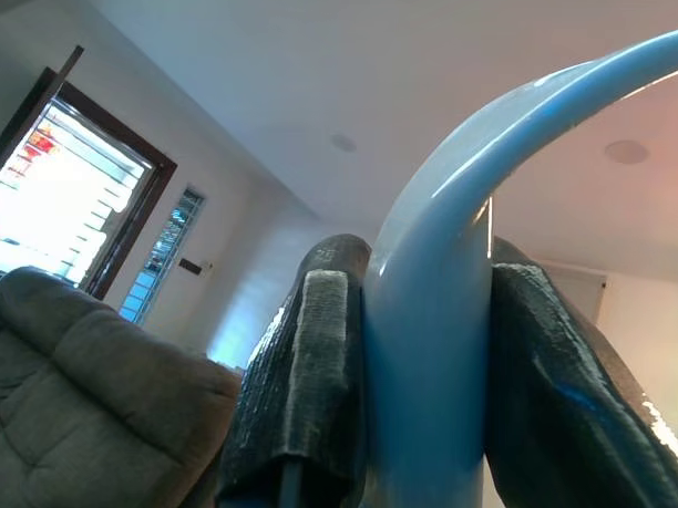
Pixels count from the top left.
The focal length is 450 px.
What's the distance to pixel (420, 370) from the camera position (centimetres)? Use a full sentence.

Measured from the camera, pixel (420, 370) is 6.6 centimeters away.

Estimate the true distance between pixel (406, 494) and pixel (393, 376). Answer in centimetres. Use a full sentence.

The 3D distance between pixel (406, 494) and pixel (393, 376) comes to 2.0 centimeters.

the depth at pixel (335, 281) (centimetres)? Use a full sentence.

Pixel (335, 281) lies at roughly 6.8 centimeters from the camera.

What's the range from the camera to pixel (421, 489) (centimetres)? Use a full sentence.

From where the picture was taken, pixel (421, 489) is about 7.0 centimeters away.

please estimate depth for pixel (494, 325)
Answer in centimetres. Use a full sentence.

The distance between the camera and pixel (494, 325) comes out to 6.7 centimeters.

